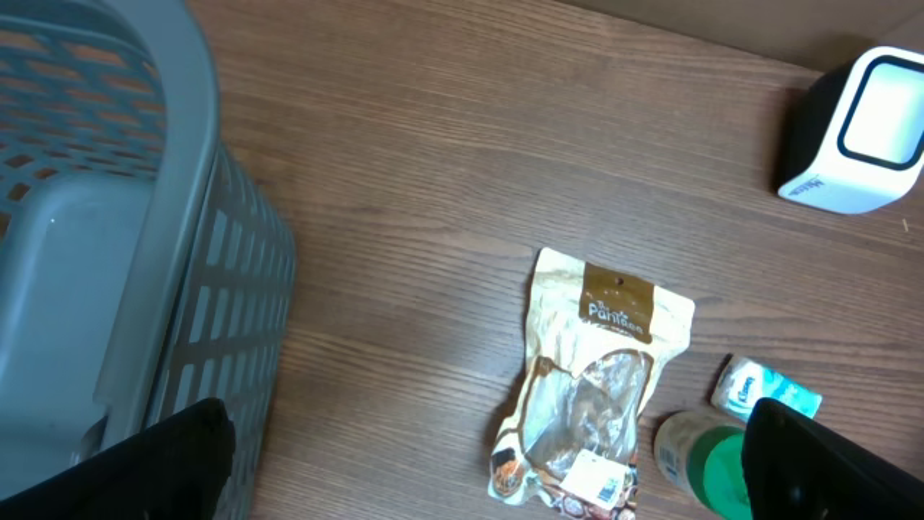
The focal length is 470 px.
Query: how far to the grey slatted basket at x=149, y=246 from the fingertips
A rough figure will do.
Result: 5 inches
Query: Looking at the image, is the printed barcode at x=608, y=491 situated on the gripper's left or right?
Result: Right
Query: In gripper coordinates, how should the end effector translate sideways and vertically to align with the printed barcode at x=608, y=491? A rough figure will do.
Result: Right by 5 inches, down by 11 inches
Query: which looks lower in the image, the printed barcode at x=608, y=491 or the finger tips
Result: The printed barcode at x=608, y=491
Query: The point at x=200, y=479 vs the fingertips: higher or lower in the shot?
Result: Lower
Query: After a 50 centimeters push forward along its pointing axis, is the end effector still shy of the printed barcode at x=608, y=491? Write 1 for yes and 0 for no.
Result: 0
